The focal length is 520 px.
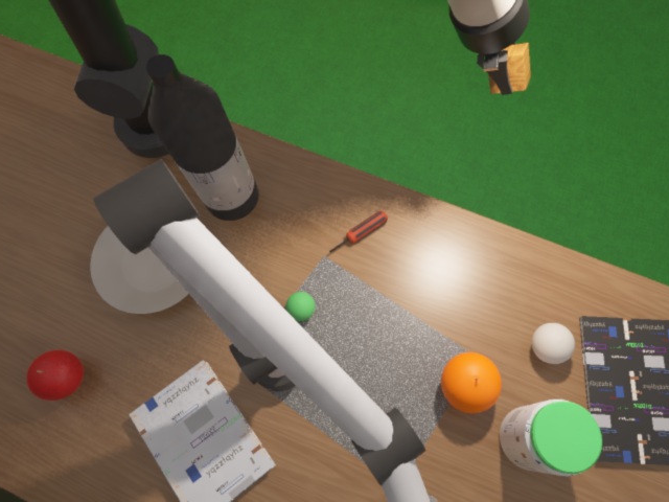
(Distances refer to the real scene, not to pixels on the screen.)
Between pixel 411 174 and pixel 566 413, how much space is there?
1352 mm

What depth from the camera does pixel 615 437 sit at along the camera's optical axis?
680 millimetres

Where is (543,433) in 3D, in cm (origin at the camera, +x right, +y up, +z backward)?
(23.1, -20.1, -56.1)

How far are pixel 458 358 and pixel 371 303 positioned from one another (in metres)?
0.16

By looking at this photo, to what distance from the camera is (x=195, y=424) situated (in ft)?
2.35

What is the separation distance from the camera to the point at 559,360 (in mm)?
691

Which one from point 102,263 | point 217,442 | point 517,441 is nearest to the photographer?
point 517,441

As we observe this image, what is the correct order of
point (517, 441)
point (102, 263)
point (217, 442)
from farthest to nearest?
point (102, 263), point (217, 442), point (517, 441)

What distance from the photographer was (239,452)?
0.70 m

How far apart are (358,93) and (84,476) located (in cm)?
160.2

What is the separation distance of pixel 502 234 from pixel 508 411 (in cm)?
26.6

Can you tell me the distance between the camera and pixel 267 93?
199.5cm

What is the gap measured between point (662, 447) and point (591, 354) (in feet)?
0.48

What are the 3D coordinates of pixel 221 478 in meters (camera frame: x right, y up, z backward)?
(-0.148, -0.299, -0.691)

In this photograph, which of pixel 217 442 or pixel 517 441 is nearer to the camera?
pixel 517 441

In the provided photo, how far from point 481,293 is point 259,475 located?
0.40 m

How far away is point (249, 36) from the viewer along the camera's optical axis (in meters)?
2.10

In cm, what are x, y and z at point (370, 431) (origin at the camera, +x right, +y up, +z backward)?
(3.7, -18.5, -53.0)

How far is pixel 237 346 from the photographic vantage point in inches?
23.07

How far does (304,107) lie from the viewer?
6.442 ft

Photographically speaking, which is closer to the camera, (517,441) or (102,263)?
(517,441)

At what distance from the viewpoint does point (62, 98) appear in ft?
3.08
